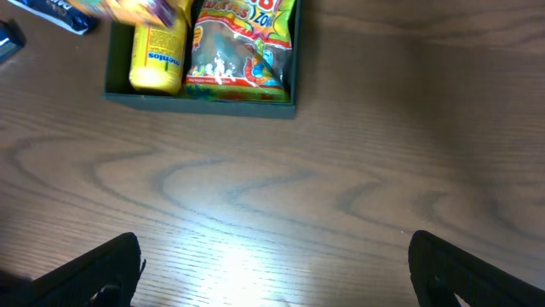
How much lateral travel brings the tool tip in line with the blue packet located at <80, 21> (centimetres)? 24.1 cm to the left or so.
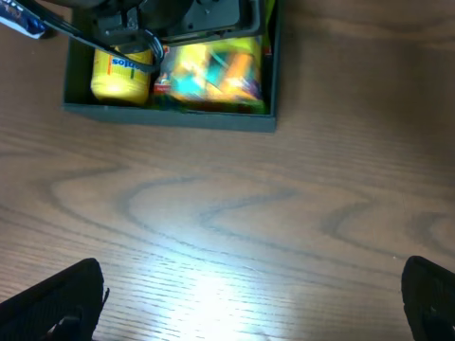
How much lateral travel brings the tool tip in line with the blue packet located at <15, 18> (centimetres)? 26.8 cm to the left or so.
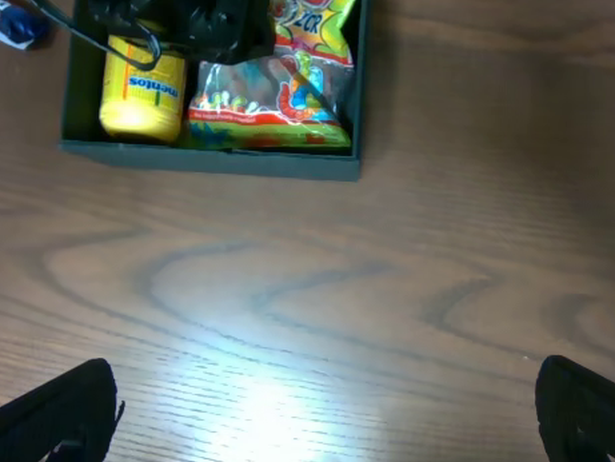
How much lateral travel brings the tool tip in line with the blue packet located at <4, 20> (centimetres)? 25.6 cm to the left or so.
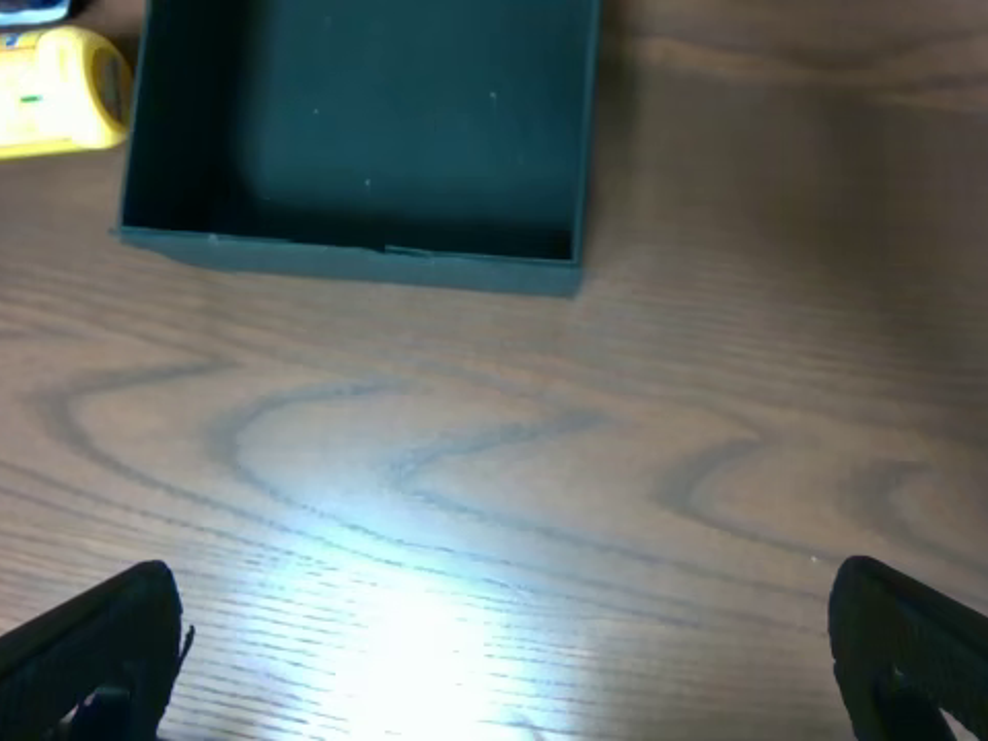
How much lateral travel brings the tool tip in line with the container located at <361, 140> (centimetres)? 7.3 cm to the left or so.
